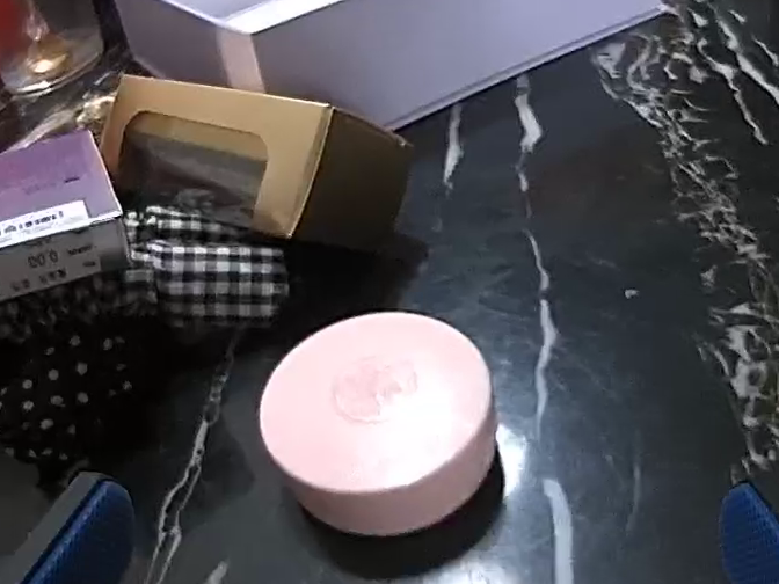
The camera is separated from the round pink puck by 0.144 m.
The round pink puck has a width of 0.047 m.
